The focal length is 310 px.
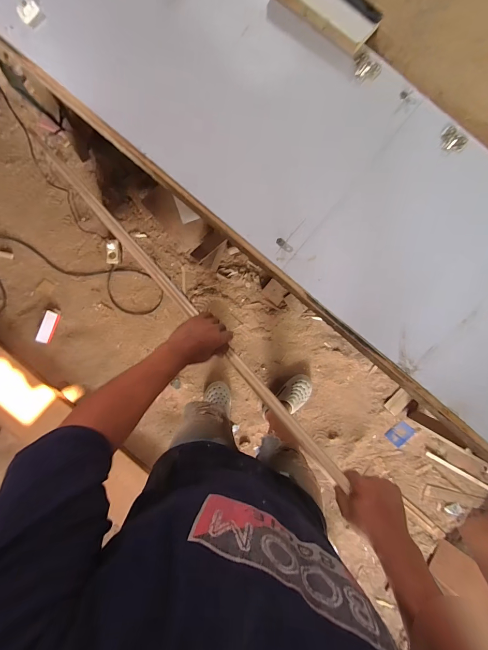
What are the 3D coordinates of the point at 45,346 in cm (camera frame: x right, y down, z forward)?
(-93.8, 10.5, 144.4)

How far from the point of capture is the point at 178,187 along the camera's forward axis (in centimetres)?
61.9

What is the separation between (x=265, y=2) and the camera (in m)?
0.638

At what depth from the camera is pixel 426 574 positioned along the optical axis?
0.415 meters

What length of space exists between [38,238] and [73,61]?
3.374 feet

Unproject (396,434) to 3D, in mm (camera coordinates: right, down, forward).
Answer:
(715, 519, 1428)

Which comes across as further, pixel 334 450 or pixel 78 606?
pixel 334 450

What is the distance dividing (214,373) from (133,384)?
3.338 ft

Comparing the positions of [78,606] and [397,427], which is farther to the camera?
[397,427]

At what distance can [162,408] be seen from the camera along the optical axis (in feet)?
4.814

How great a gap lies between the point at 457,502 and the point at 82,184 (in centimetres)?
232.2

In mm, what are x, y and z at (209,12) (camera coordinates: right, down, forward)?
(-71, -644, 651)

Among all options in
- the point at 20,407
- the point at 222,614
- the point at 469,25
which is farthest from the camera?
the point at 20,407

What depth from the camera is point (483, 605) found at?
1.260 metres

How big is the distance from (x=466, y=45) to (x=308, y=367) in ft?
3.771

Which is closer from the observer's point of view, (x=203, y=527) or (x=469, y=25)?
(x=203, y=527)

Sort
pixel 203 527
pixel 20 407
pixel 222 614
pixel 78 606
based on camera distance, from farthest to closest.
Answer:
pixel 20 407 > pixel 203 527 > pixel 222 614 > pixel 78 606

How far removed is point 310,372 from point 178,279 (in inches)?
30.69

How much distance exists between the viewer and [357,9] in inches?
25.07

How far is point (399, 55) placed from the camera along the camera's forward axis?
2.274ft

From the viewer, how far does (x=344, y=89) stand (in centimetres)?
66.1

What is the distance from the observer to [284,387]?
145.5 centimetres

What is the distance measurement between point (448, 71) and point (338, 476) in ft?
2.941
